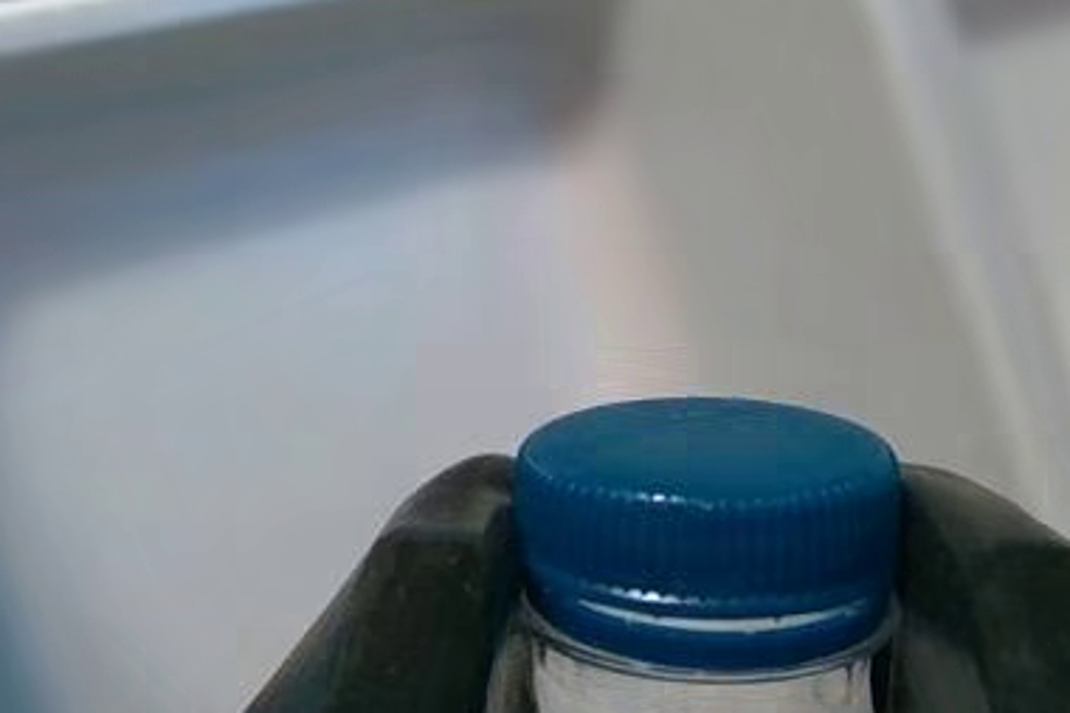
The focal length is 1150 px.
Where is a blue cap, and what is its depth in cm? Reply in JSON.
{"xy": [710, 511], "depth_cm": 7.7}
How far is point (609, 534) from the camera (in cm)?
7.8
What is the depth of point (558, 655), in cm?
8.2
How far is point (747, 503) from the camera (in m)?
0.078
